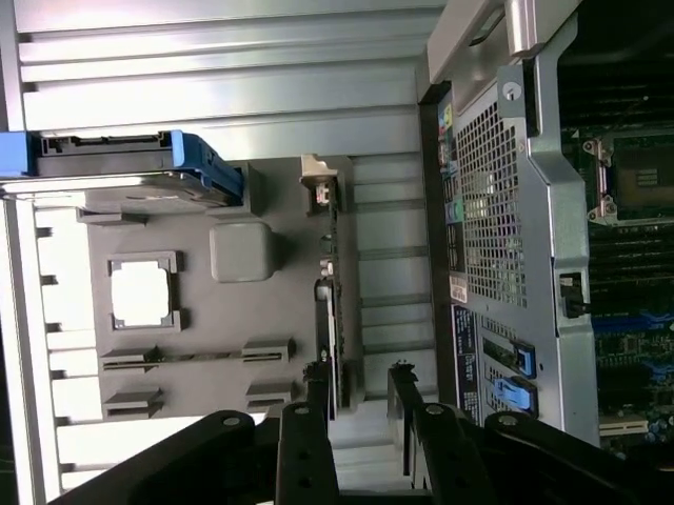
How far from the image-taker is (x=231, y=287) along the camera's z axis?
33.8 cm

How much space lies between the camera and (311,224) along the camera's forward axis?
1.112 feet

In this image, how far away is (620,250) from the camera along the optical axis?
331mm

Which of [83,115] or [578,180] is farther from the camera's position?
[83,115]

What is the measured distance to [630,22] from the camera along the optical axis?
269mm

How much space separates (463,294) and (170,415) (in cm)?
25.5

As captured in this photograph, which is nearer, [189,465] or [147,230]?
[189,465]

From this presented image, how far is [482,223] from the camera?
0.855 feet

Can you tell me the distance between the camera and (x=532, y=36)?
0.182 meters

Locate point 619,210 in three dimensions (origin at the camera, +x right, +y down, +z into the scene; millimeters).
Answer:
(229, -38, 331)

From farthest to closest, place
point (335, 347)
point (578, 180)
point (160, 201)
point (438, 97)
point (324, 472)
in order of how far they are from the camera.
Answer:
point (438, 97) → point (335, 347) → point (160, 201) → point (578, 180) → point (324, 472)

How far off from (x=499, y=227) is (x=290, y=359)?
19.5cm

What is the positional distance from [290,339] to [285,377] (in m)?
0.031

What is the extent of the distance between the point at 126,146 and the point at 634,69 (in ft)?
1.233

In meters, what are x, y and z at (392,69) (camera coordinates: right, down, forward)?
(0.047, -0.156, 0.342)

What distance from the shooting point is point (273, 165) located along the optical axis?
33.7cm

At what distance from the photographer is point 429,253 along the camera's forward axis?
0.335 m

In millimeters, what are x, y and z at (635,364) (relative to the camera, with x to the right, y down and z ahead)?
(245, 88, 336)

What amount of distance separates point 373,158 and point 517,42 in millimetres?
167

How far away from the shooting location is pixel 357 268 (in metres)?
0.344

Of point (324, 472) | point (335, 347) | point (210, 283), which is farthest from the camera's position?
point (210, 283)

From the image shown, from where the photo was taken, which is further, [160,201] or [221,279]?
[160,201]

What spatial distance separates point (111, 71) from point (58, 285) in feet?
0.608
